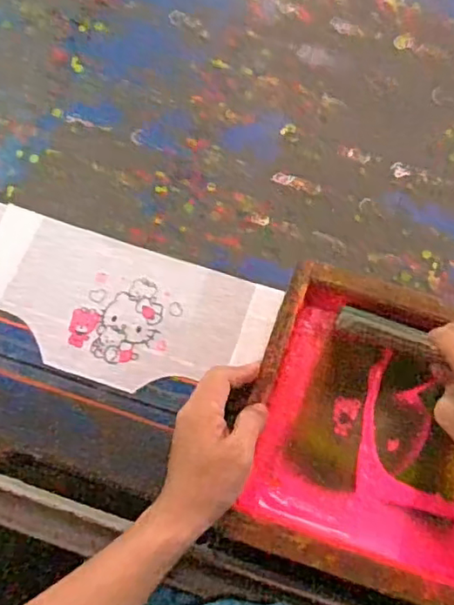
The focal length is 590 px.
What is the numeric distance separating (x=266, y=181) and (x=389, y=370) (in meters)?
0.229

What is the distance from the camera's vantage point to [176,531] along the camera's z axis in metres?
0.449

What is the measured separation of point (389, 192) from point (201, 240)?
0.199 m

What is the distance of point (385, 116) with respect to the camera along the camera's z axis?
61.0 cm

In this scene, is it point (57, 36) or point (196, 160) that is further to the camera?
point (57, 36)

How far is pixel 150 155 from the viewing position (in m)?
0.623

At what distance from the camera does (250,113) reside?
629 mm

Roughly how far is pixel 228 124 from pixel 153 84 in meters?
0.097

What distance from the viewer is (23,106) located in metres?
0.650

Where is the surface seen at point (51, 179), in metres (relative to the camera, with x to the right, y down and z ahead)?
(-0.178, -0.126, 0.623)

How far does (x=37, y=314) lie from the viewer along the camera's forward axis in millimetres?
584

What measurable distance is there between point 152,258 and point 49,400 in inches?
6.57

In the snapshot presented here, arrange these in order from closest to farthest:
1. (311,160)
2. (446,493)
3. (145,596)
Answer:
(145,596) < (446,493) < (311,160)

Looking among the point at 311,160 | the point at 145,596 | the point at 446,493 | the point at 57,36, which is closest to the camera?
the point at 145,596

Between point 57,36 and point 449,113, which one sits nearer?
point 449,113

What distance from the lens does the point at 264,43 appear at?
2.123 feet

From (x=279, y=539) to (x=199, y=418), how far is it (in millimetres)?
117

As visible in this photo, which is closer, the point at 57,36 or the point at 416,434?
the point at 416,434

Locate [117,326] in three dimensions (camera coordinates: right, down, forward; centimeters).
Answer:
(-10.3, 2.3, 57.1)

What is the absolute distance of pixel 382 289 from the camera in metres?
0.522

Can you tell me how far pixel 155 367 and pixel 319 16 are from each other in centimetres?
42.6

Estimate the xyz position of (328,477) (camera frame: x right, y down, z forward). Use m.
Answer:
(0.092, 0.159, 0.523)

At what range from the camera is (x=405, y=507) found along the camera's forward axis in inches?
20.08
